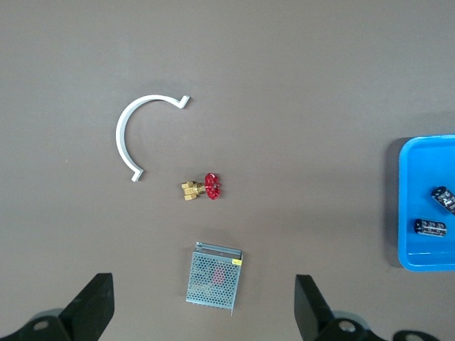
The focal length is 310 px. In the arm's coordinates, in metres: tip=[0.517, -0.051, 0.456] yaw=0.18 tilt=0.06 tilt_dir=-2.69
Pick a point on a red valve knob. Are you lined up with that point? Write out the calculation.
Red valve knob: pixel (213, 185)
Where the gripper would land: (231, 182)
Gap right in the image ≈ -0.034 m
Gap up in the image ≈ -0.002 m
Image right, in the arm's axes = (cos(yaw), sin(yaw)) = (cos(0.18), sin(0.18)) = (0.984, 0.179)
Image up, in the arm's axes = (-sin(yaw), cos(yaw)) = (-0.179, 0.984)
Move = gap right × image right + gap up × image up = -0.034 × (0.984, 0.179) + (-0.002) × (-0.179, 0.984) = (-0.033, -0.008) m
Target = tip + move = (0.517, -0.051) + (-0.033, -0.008) = (0.484, -0.059) m
Distance to move = √((-0.033)² + (-0.008)²) = 0.034 m
Lined up (within 0.02 m)? 0.034 ≥ 0.02, so no
